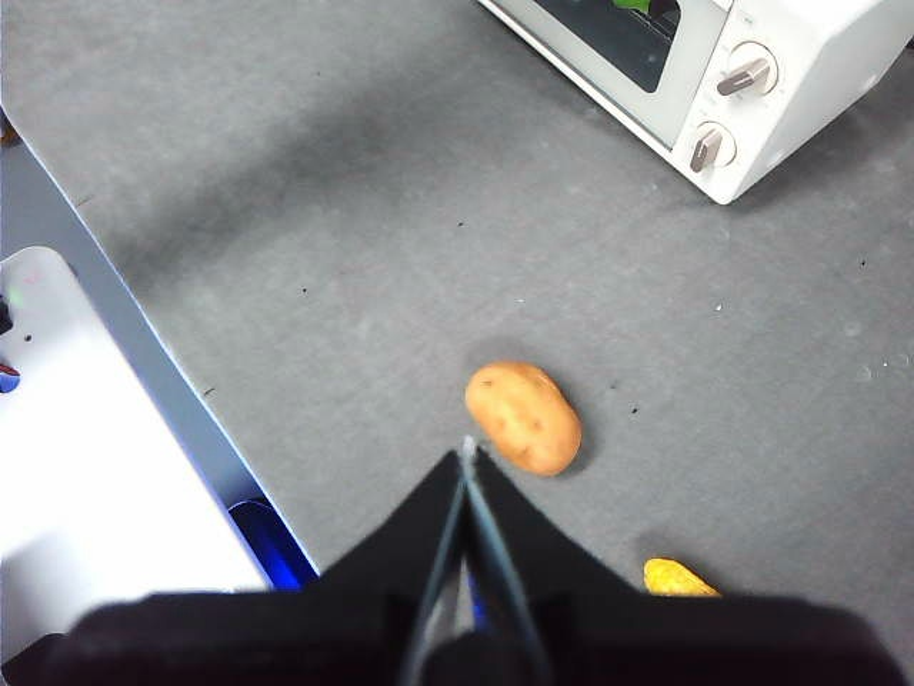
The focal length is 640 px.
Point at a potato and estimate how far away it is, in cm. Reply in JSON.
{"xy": [519, 406], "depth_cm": 43.9}
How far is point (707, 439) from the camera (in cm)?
48.4
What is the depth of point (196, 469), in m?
0.48
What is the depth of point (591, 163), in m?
0.58
